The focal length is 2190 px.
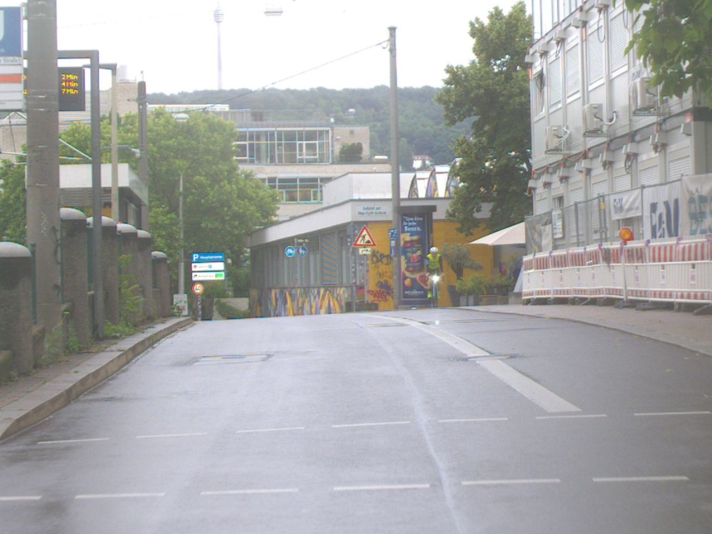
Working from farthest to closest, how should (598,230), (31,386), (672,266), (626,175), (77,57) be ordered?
(598,230) > (626,175) > (672,266) > (77,57) > (31,386)

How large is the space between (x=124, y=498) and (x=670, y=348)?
12.4 meters

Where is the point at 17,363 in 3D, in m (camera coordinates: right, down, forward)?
(-3.04, 0.86, 19.83)

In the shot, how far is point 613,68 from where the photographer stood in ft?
135

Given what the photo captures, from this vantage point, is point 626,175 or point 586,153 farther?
point 586,153

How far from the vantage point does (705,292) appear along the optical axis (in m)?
31.8

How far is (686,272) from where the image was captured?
33.3 m

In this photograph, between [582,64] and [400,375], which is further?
[582,64]

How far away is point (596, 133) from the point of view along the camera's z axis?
43.7 metres

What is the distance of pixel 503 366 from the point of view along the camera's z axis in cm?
2138

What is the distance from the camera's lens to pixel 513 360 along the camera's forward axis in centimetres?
2185

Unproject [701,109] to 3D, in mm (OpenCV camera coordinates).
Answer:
(5271, -2390, 33217)

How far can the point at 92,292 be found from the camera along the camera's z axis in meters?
25.8

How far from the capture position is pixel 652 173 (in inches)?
1463

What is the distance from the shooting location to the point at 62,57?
23427mm

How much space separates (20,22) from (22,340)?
14.1ft

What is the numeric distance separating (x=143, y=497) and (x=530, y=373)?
886cm

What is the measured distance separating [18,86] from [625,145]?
1821 cm

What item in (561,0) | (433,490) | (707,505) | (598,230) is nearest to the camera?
(707,505)

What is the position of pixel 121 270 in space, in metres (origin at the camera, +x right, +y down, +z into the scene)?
(-3.02, 0.04, 28.28)

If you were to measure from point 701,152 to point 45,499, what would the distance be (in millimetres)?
22724

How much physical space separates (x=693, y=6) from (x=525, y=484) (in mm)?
16655

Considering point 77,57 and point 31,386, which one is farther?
point 77,57
